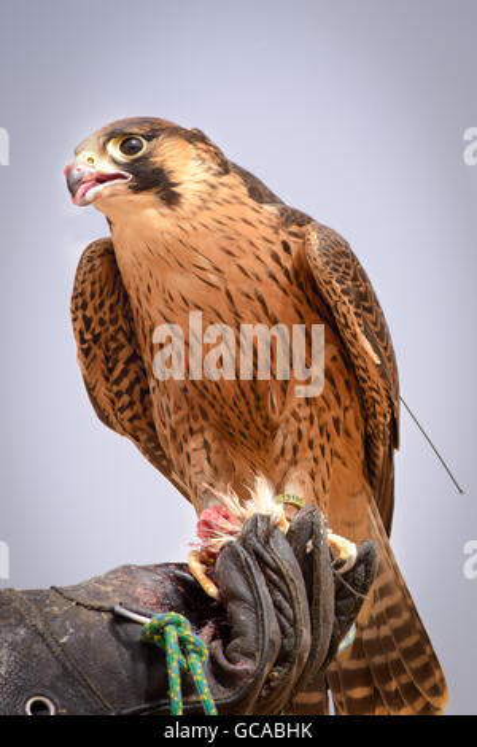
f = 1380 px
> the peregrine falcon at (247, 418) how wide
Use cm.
approximately 16.9 centimeters
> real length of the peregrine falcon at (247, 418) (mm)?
approximately 390 millimeters
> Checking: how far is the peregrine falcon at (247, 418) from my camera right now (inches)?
approximately 32.0 inches
